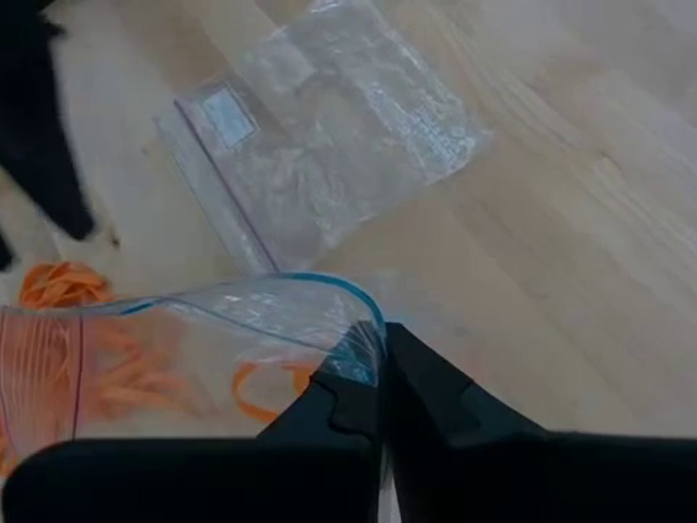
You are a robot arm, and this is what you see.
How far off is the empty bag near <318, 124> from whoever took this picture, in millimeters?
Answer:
304 mm
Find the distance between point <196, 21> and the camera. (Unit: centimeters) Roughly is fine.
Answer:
35 cm
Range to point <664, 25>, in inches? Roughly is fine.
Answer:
11 in
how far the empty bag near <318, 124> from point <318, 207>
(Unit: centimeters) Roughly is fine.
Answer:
6 cm
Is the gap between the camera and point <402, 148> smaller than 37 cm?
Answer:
yes
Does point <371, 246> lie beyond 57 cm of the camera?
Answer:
no
